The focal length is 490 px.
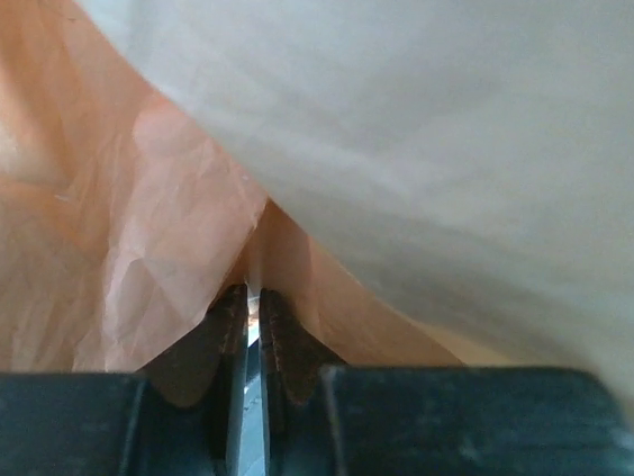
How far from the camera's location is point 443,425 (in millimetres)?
33

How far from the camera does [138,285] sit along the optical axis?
119 mm

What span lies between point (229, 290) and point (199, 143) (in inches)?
1.65

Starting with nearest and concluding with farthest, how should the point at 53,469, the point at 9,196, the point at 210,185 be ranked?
the point at 53,469
the point at 9,196
the point at 210,185

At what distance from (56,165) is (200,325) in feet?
0.156

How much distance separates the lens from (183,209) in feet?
0.392

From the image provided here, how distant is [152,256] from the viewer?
119 millimetres

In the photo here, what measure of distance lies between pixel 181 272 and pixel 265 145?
4.2 cm

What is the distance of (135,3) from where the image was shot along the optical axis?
0.091 m

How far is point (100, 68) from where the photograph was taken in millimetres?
101

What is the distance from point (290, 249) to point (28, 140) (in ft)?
0.228

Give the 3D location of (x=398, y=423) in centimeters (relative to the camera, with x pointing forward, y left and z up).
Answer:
(3.3, -0.5, -1.2)

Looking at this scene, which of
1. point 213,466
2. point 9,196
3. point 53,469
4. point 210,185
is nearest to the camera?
point 53,469

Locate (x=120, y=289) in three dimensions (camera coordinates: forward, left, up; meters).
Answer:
(0.117, 0.049, -0.013)

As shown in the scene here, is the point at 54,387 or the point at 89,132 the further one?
the point at 89,132

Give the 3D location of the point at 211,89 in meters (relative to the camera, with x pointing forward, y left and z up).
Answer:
(0.100, 0.022, 0.031)

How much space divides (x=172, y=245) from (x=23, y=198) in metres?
0.037

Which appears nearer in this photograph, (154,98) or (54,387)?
(54,387)

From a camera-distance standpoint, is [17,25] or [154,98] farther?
[154,98]

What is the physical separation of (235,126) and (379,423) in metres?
0.083

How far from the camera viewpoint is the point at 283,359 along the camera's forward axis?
3.48 inches

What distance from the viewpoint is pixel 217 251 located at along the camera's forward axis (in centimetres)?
12.4

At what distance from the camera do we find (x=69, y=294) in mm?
109
